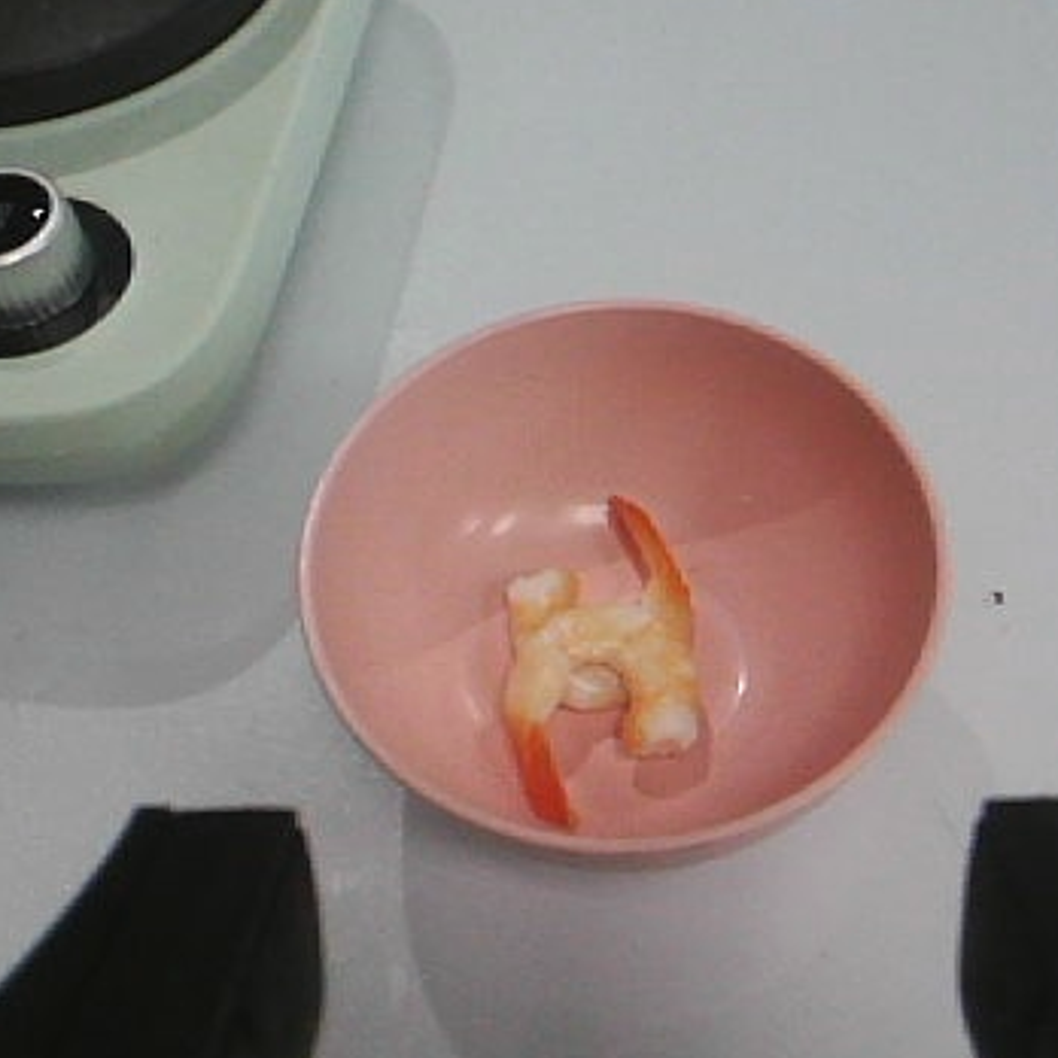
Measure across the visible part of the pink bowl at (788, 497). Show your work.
Physical size ≈ 13.1 cm
Edges: (348, 440), (894, 713)
Size in the image = √((894 − 348)² + (713 − 440)²) = 610 px
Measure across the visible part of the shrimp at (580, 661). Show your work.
Physical size ≈ 4.1 cm
Edges: (511, 668), (690, 652)
Size in the image = √((690 − 511)² + (668 − 652)²) = 180 px
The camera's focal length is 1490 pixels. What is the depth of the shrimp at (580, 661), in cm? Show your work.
Distance = focal length × physical size ÷ size in the image = 1490 × 4.1 ÷ 180 = 33.9 cm
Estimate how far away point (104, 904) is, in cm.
9.4
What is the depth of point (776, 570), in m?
0.36
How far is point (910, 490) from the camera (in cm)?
32.5
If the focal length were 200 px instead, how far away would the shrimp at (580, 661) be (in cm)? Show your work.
Distance = focal length × physical size ÷ size in the image = 200 × 4.1 ÷ 180 = 4.6 cm
